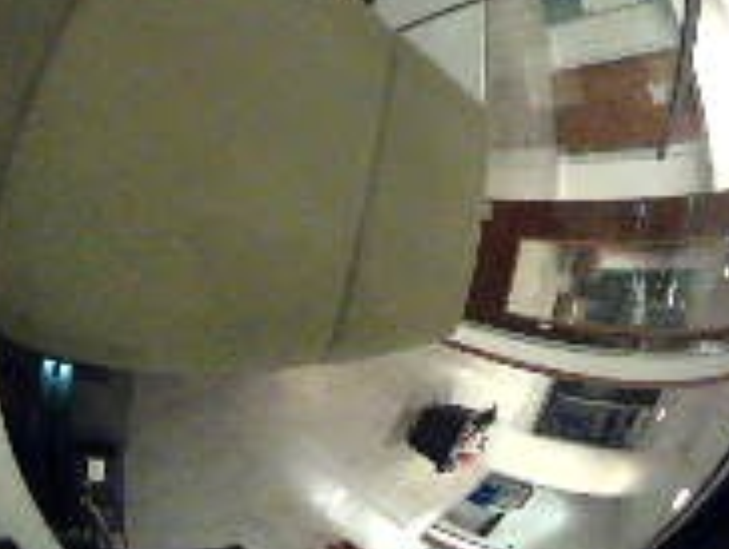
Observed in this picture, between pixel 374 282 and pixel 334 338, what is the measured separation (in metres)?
0.142

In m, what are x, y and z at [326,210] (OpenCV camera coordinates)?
(-0.066, -0.110, 0.531)

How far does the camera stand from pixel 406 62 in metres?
0.585

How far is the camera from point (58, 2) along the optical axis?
13.0 centimetres

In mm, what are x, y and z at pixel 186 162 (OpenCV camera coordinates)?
(-235, -130, 336)

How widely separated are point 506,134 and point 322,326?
215.2cm

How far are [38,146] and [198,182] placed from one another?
0.216 m

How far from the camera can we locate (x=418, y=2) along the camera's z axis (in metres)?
2.433

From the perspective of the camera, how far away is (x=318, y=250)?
0.545m

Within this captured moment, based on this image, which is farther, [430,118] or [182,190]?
[430,118]

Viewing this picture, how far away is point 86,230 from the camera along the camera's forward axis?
278 mm

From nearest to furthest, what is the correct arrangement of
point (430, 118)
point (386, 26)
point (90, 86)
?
point (90, 86), point (386, 26), point (430, 118)

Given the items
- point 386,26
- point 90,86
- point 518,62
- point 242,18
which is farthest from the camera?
point 518,62

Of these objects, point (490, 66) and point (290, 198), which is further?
point (490, 66)

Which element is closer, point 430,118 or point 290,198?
point 290,198

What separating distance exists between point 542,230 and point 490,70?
4.660 ft

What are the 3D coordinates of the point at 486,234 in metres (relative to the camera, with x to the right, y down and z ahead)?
(0.799, -0.213, 1.986)

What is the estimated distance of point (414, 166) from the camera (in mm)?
687

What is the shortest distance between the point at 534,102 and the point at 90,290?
2.630 metres

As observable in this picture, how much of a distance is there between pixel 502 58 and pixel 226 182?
266.8 cm

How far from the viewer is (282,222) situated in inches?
18.67

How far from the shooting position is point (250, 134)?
15.16 inches

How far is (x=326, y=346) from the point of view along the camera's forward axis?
25.03 inches
